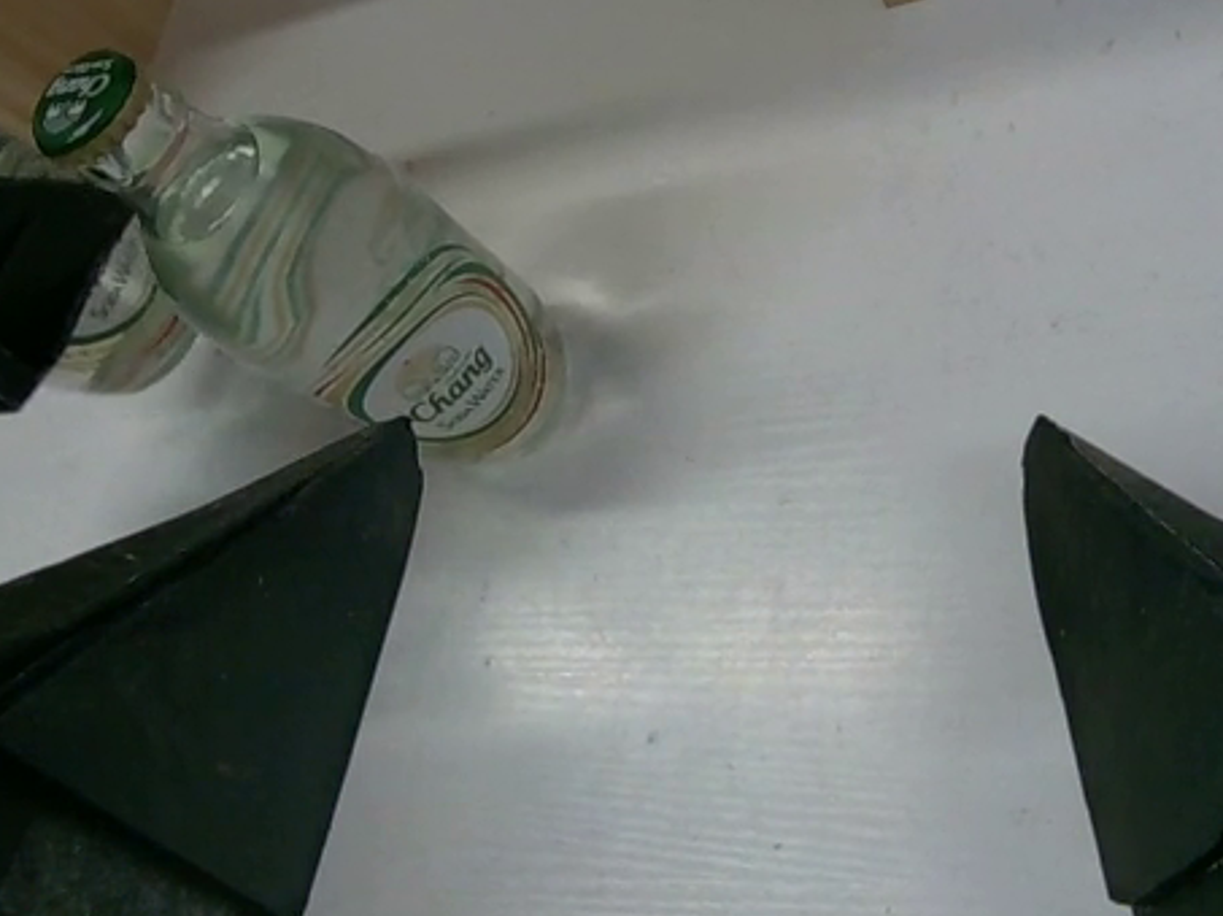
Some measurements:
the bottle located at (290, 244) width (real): 6.1 cm.
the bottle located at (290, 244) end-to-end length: 17.0 cm.
